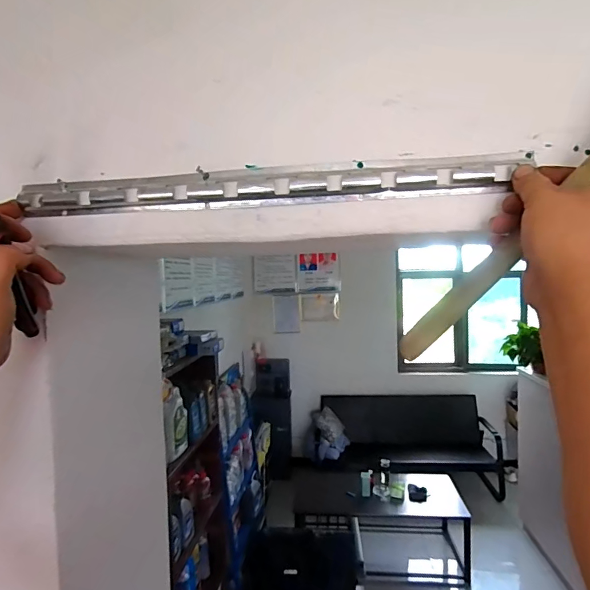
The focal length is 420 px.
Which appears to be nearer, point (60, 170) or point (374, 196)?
point (374, 196)

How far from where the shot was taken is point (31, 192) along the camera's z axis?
432mm

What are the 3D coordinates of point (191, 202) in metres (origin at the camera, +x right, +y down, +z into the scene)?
(-0.101, -0.091, 0.411)

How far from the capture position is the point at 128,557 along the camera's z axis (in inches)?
25.58

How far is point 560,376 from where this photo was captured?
0.893 ft

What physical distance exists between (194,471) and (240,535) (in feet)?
2.269

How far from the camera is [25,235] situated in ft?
1.222

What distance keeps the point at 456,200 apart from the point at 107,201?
1.106 ft

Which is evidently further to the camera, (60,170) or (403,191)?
(60,170)

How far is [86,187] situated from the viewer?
1.406ft

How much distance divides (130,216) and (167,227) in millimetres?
42

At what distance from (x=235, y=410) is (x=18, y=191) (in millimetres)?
2354

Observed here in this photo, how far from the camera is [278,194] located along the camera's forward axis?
40.1 centimetres

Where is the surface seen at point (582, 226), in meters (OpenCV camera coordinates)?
(0.199, -0.047, 0.289)

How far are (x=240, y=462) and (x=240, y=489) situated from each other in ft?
0.518

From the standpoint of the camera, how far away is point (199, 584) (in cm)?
205.5

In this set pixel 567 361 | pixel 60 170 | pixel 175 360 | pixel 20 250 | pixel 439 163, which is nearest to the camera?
pixel 567 361

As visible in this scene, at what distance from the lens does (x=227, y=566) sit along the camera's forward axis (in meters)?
2.272

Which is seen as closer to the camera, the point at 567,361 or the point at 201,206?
the point at 567,361

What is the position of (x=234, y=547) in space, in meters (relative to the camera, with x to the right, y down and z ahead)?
(-0.359, 1.493, 2.471)

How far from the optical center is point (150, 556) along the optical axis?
677 mm

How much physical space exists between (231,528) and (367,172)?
8.117 feet

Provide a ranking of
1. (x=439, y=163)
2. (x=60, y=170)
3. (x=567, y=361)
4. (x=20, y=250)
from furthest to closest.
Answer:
(x=60, y=170)
(x=439, y=163)
(x=20, y=250)
(x=567, y=361)
